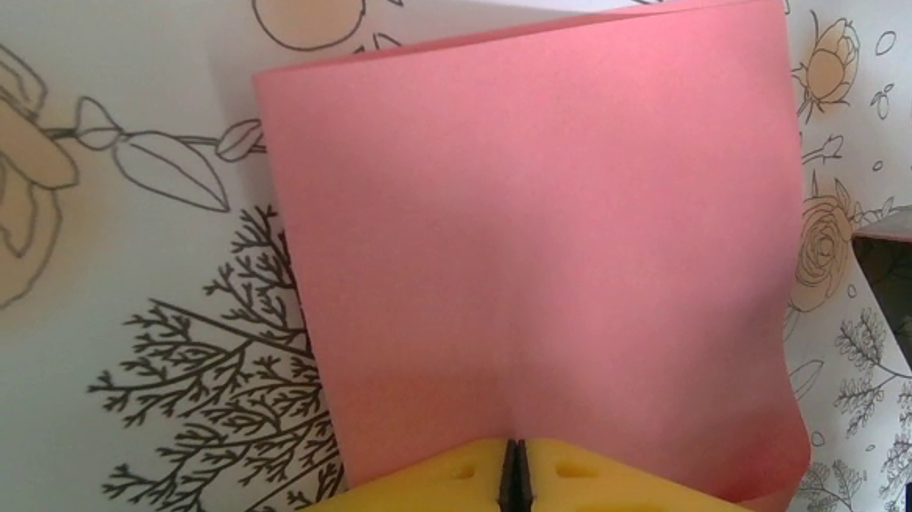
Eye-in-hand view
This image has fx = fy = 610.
Q: find the forward offset of the paper at (531, 225) from the fingertips along the approach axis
I need it in meters.
A: Approximately 0.009 meters
Q: How far do I need to slide sideways to line up with the paper at (531, 225)? I need it in meters.
A: 0.002 meters to the right
Q: Using the camera on my hand, how far up or down is the paper at (531, 225) from where I point? I need it in meters.
A: 0.036 meters up
